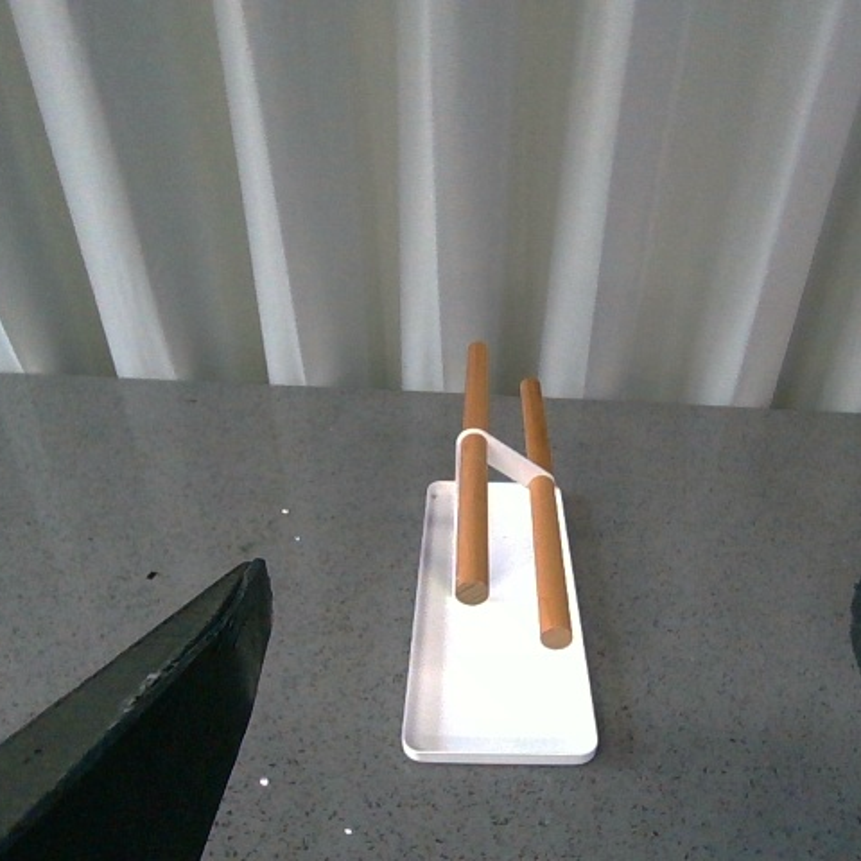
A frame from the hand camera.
Along the camera's viewing axis, the tray at pixel (499, 698) is 413 mm out.
For the fingers to line up with the tray at pixel (499, 698), the hand should shift 3 mm left.
